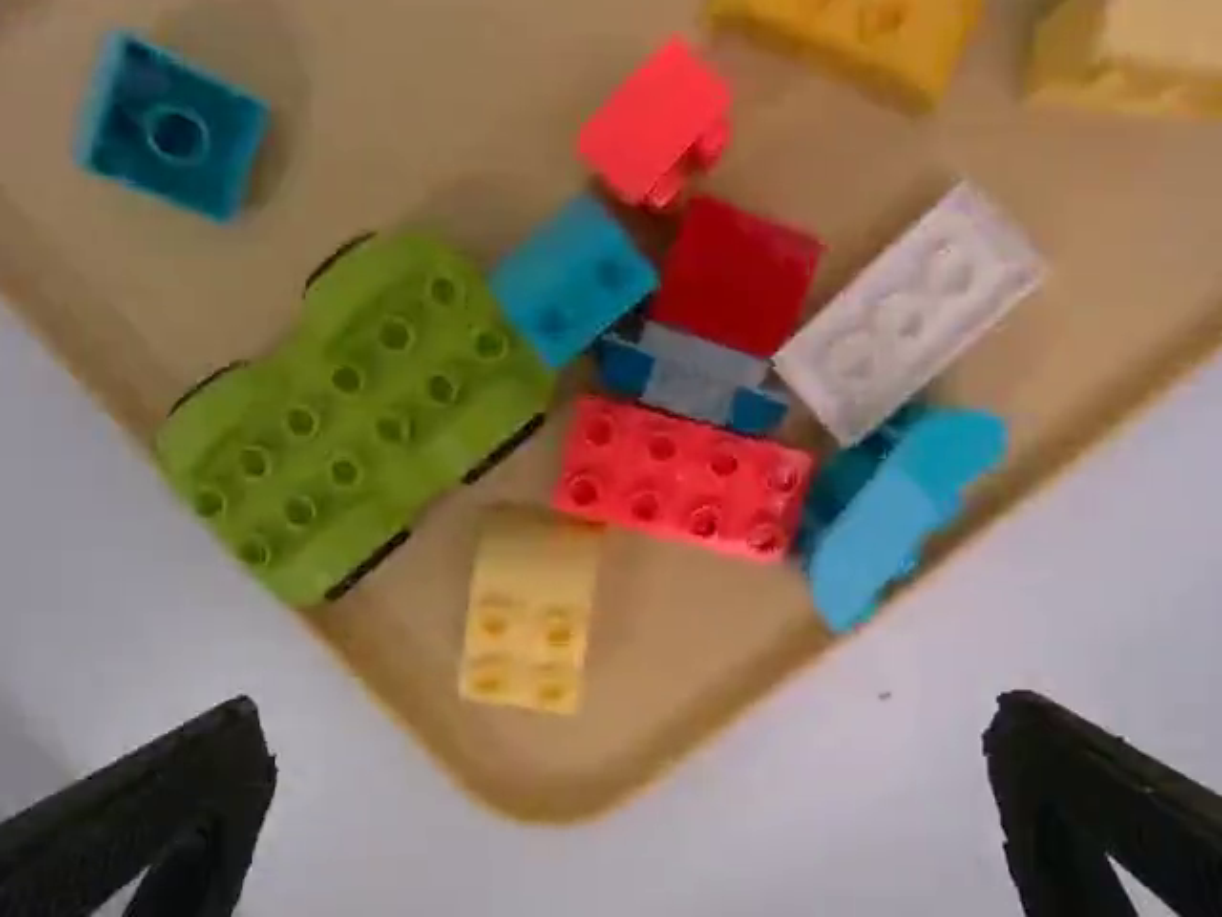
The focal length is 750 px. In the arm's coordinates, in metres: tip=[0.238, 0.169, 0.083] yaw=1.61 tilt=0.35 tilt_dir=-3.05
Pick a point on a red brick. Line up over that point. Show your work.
Red brick: at (682, 482)
Going straight down, the gripper lands at: (637, 546)
Offset right in the image ≈ 0.012 m
Offset up in the image ≈ 0.019 m
Image right, in the arm's axes = (cos(yaw), sin(yaw)) = (cos(1.61), sin(1.61)) = (-0.039, 0.999)
Image up, in the arm's axes = (-sin(yaw), cos(yaw)) = (-0.999, -0.039)
Move = offset right × image right + offset up × image up = 0.012 × (-0.039, 0.999) + 0.019 × (-0.999, -0.039) = (-0.019, 0.011) m
Target = tip + move = (0.238, 0.169) + (-0.019, 0.011) = (0.219, 0.180) m
Distance to move = √((-0.019)² + 0.011²) = 0.022 m
Already lined up (within 0.02 m)? 0.022 ≥ 0.02, so no
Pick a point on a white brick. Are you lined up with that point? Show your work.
White brick: at (911, 316)
Going straight down, the gripper lands at: (637, 546)
Offset right in the image ≈ 0.068 m
Offset up in the image ≈ 0.061 m
Image right, in the arm's axes = (cos(yaw), sin(yaw)) = (cos(1.61), sin(1.61)) = (-0.039, 0.999)
Image up, in the arm's axes = (-sin(yaw), cos(yaw)) = (-0.999, -0.039)
Move = offset right × image right + offset up × image up = 0.068 × (-0.039, 0.999) + 0.061 × (-0.999, -0.039) = (-0.064, 0.066) m
Target = tip + move = (0.238, 0.169) + (-0.064, 0.066) = (0.174, 0.235) m
Distance to move = √((-0.064)² + 0.066²) = 0.092 m
Lined up (within 0.02 m)? 0.092 ≥ 0.02, so no
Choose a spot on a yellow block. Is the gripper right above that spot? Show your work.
Yellow block: at (529, 621)
Going straight down, the gripper lands at: (637, 546)
Offset right in the image ≈ -0.028 m
Offset up in the image ≈ -0.017 m
Image right, in the arm's axes = (cos(yaw), sin(yaw)) = (cos(1.61), sin(1.61)) = (-0.039, 0.999)
Image up, in the arm's axes = (-sin(yaw), cos(yaw)) = (-0.999, -0.039)
Move = offset right × image right + offset up × image up = -0.028 × (-0.039, 0.999) + (-0.017) × (-0.999, -0.039) = (0.018, -0.027) m
Target = tip + move = (0.238, 0.169) + (0.018, -0.027) = (0.256, 0.142) m
Distance to move = √(0.018² + (-0.027)²) = 0.032 m
Lined up (within 0.02 m)? 0.032 ≥ 0.02, so no
